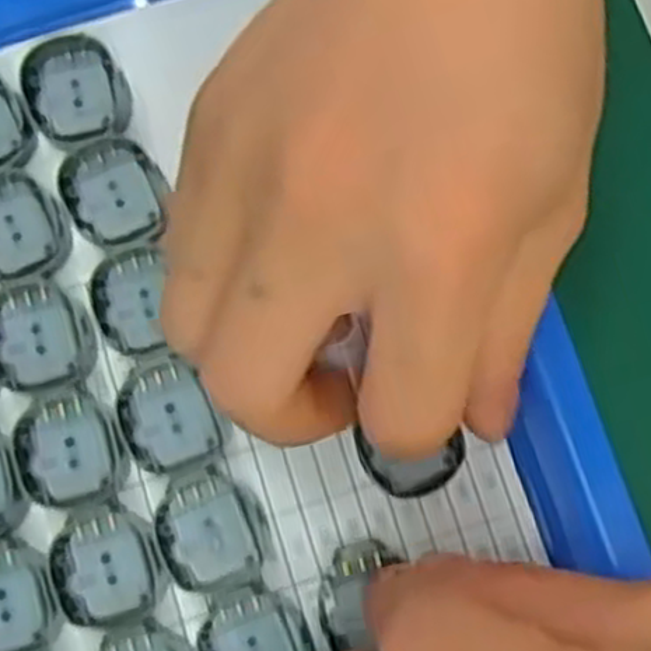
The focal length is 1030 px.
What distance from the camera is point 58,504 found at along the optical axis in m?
0.25

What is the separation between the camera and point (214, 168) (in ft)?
0.69

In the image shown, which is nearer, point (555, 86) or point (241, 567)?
point (555, 86)

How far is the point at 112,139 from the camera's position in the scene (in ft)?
0.87

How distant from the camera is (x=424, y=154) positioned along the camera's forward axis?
0.598 feet

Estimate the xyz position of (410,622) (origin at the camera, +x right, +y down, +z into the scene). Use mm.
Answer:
(16, 57, 198)

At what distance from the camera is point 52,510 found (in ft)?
0.82

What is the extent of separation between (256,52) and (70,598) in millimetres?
134

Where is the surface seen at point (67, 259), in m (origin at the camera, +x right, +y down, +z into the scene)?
(-0.066, -0.017, 0.267)

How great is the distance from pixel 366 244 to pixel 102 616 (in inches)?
4.70

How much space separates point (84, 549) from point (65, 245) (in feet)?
0.25

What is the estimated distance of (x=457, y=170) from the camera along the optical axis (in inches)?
7.16

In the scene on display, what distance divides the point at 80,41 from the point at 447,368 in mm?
141

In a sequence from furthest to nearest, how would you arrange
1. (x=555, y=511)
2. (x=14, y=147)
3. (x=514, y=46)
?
(x=14, y=147) > (x=555, y=511) > (x=514, y=46)

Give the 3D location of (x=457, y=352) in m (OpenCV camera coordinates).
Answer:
(0.025, 0.005, 0.197)

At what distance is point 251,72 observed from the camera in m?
0.21

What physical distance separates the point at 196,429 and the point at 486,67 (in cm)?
11.7

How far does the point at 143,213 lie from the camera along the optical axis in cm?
26.5

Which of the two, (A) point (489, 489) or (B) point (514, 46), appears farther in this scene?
(A) point (489, 489)

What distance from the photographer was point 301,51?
0.644 feet

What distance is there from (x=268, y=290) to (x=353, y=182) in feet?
0.09

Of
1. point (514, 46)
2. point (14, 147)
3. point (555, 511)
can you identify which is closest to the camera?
point (514, 46)

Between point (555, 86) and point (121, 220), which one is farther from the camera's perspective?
point (121, 220)
